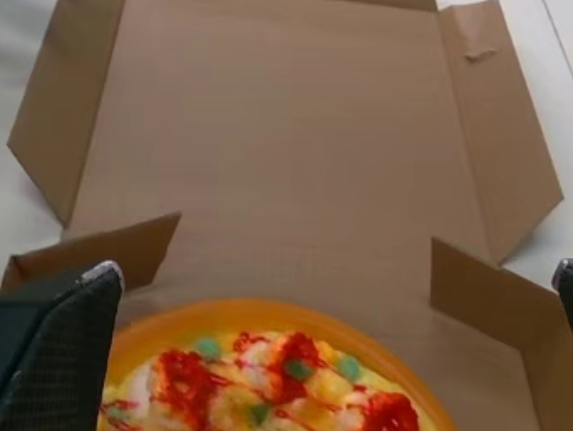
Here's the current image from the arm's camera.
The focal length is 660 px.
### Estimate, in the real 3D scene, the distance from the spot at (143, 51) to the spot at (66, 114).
9 cm.

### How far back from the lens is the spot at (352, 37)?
44 cm.

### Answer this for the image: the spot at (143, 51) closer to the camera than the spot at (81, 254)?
No.

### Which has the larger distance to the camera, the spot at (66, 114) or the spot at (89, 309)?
The spot at (66, 114).

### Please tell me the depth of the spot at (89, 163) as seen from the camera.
34 cm.

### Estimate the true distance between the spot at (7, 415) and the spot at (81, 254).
22 cm.

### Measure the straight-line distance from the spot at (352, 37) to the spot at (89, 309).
38 cm.

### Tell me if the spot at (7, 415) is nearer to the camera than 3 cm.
No.

